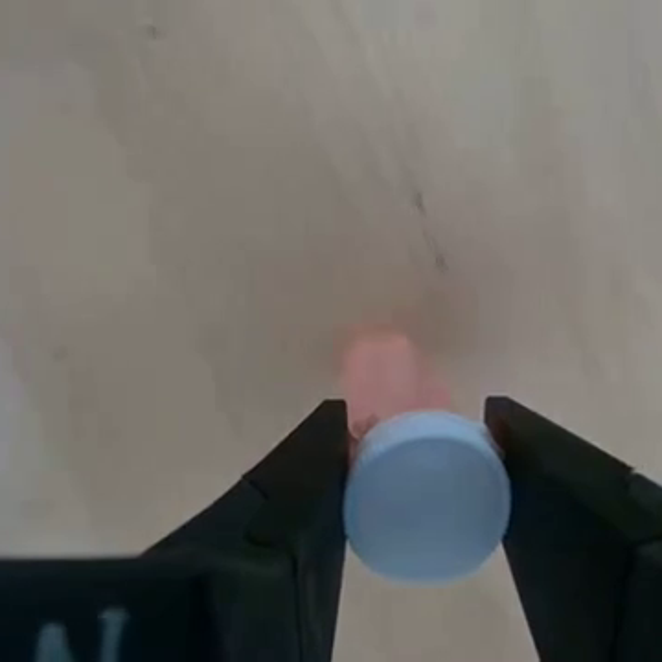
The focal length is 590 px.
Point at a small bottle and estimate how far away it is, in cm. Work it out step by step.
Pixel: (425, 506)
Opposite edges: (351, 457), (498, 455)
Apparent span = √((498 - 351)² + (457 - 455)²) = 147 px
Actual span ≈ 2.2 cm
Depth = focal length × actual span / apparent span = 590 × 2.2 / 147 = 8.8 cm
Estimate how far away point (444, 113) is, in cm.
14.4
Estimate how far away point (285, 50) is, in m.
0.141
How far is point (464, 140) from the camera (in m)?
0.146
